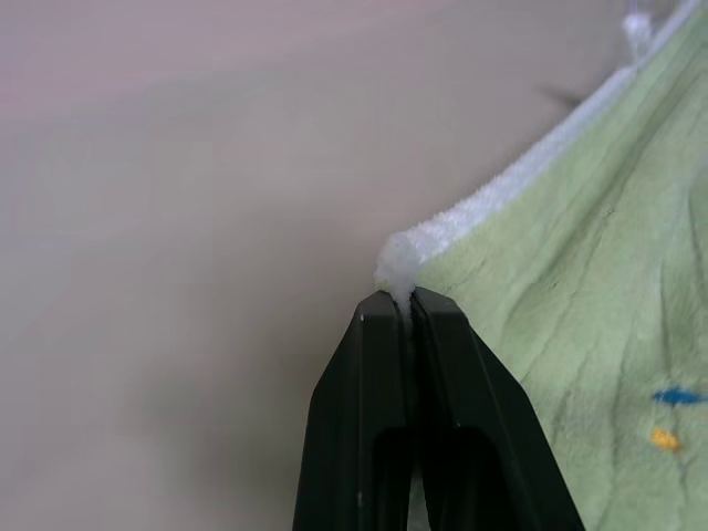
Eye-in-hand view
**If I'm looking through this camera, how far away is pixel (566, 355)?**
Depth: 111 millimetres.

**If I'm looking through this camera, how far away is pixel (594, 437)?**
Depth: 99 millimetres.

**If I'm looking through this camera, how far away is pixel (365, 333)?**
Depth: 73 millimetres.

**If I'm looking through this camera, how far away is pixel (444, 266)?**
Depth: 107 millimetres.

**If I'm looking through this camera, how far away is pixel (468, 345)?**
Depth: 70 millimetres.

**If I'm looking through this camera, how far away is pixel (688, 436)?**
Depth: 100 millimetres.

